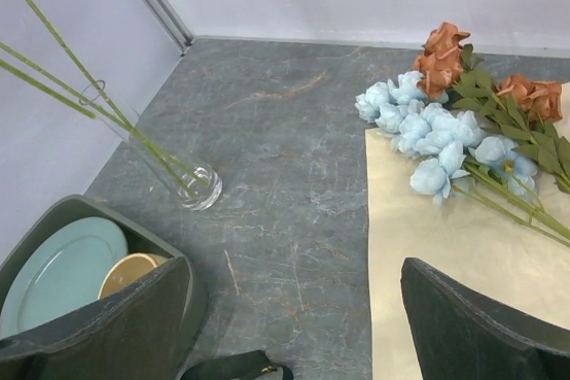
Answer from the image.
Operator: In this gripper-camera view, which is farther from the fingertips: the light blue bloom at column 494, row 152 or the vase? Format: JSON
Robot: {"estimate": "vase"}
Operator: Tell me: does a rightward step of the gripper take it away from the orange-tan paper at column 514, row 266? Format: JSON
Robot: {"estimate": false}
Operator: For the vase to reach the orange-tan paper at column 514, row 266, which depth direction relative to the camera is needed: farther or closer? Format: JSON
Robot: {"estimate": "closer"}
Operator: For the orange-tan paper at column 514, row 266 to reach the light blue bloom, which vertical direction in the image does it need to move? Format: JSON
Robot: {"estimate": "up"}
